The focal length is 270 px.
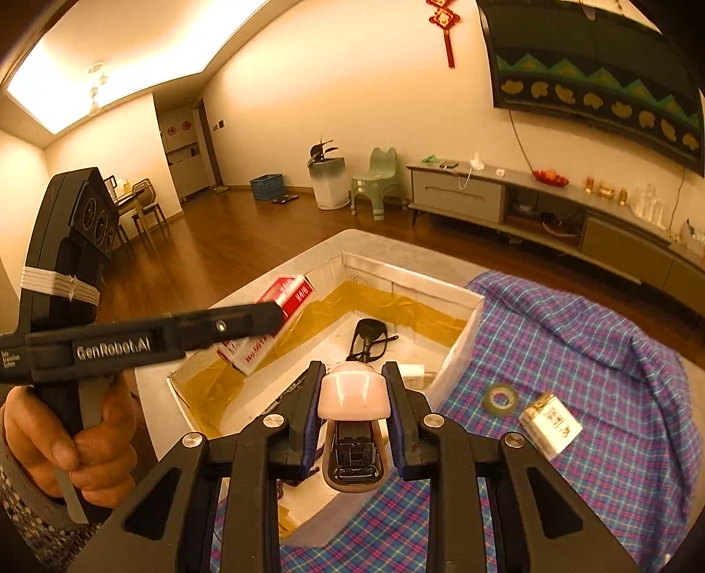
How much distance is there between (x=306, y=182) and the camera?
2840mm

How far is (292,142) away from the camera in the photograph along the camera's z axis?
2613 mm

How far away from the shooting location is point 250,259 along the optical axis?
1.808 m

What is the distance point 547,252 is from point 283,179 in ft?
9.681

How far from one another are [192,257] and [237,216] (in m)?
0.895

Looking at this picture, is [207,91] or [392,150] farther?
[207,91]

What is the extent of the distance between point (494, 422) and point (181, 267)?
236.6cm

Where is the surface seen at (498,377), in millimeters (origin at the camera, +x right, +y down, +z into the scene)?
(196, 105, 317)

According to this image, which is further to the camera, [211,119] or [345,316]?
[211,119]

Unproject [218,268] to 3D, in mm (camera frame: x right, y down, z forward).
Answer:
(-966, -221, 1795)

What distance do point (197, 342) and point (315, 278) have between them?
0.274 metres

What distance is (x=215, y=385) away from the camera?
0.297m

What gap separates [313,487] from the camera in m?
0.241

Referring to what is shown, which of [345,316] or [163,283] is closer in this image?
[345,316]

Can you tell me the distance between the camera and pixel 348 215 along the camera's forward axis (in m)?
2.173

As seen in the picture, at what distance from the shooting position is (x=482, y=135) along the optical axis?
134.0 cm

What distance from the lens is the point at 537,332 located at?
0.363m
